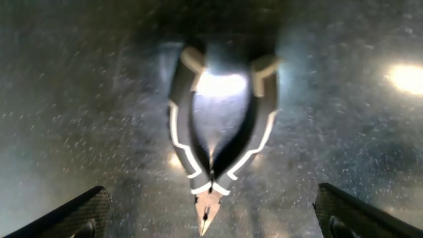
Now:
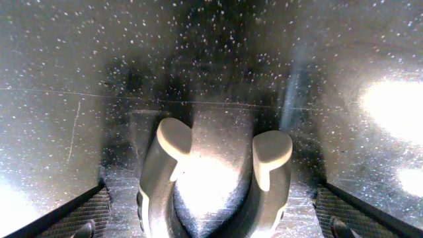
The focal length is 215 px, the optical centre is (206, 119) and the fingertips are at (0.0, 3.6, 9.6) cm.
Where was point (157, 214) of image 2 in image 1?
[182, 121]
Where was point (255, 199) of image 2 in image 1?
[254, 110]
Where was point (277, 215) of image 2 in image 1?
[269, 118]
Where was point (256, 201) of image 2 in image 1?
[254, 112]
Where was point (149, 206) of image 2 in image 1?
[177, 114]
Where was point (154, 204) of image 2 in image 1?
[181, 111]
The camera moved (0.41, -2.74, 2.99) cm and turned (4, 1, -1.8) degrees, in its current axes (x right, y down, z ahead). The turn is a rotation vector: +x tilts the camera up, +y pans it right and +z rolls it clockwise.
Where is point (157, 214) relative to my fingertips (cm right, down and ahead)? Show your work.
Match in image 1: (182, 121)
Lens distortion: small
Without the rotation = (182, 121) rotated by (-4, -1, 1.8) degrees = (178, 135)
Parallax in y = 135 − 214 = -79 px
Pixels from centre = 135 − 119 = 16 px
Depth = (focal length × move down − pixels from centre × move ahead) ÷ parallax = (215 × (-2.74) − 16 × 2.99) ÷ (-79) = (-589.1 − 47.84) ÷ (-79) = -636.94 ÷ (-79) = 8.1 cm
Right of the camera = (x − centre x) × depth ÷ focal length = (157 − 206) × 8.1 ÷ 215 = -1.8 cm
Down from the camera = (y − centre y) × depth ÷ focal length = (214 − 119) × 8.1 ÷ 215 = 3.6 cm
Offset = (right, down, depth) − fingertips = (-1.8, 3.6, 8.1) − (0.0, 3.6, 9.6) = (-1.8, 0.0, -1.5) cm
Is that point where the fingertips would close? yes
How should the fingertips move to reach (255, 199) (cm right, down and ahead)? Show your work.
Match in image 1: (254, 110)
Lens distortion: small
Without the rotation = (254, 110) rotated by (-4, -1, 1.8) degrees = (250, 126)
Parallax in y = 126 − 199 = -73 px
Pixels from centre = 126 − 119 = 7 px
Depth = (focal length × move down − pixels from centre × move ahead) ÷ parallax = (215 × (-2.74) − 7 × 2.99) ÷ (-73) = (-589.1 − 20.93) ÷ (-73) = -610.03 ÷ (-73) = 8.4 cm
Right of the camera = (x − centre x) × depth ÷ focal length = (255 − 206) × 8.4 ÷ 215 = 1.9 cm
Down from the camera = (y − centre y) × depth ÷ focal length = (199 − 119) × 8.4 ÷ 215 = 3.1 cm
Offset = (right, down, depth) − fingertips = (1.9, 3.1, 8.4) − (0.0, 3.6, 9.6) = (1.9, -0.5, -1.2) cm
Is that point where the fingertips would close? yes
